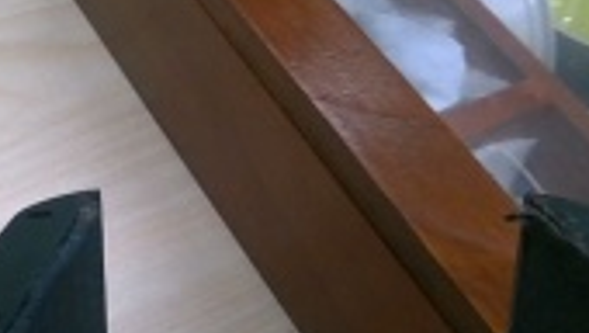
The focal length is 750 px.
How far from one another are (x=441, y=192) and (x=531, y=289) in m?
0.05

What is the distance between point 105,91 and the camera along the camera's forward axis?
215 mm

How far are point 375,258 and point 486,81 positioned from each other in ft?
0.19

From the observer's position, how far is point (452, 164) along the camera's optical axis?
14.9 cm

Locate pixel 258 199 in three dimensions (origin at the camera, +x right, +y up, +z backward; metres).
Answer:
(-0.009, -0.008, -0.181)

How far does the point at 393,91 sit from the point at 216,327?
7.1cm

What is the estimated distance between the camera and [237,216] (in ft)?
0.63

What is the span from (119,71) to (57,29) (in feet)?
0.08

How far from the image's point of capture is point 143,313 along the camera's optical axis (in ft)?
0.58

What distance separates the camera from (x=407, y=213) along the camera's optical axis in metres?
0.14

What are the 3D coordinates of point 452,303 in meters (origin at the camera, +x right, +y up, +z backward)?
(0.028, -0.025, -0.136)

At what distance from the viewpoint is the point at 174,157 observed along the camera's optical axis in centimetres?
20.7

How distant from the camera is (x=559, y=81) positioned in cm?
19.0

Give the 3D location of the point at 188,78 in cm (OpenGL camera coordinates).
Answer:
(-2.7, 2.2, -18.8)

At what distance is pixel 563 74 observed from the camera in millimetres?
194

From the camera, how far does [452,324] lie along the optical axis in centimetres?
13.8
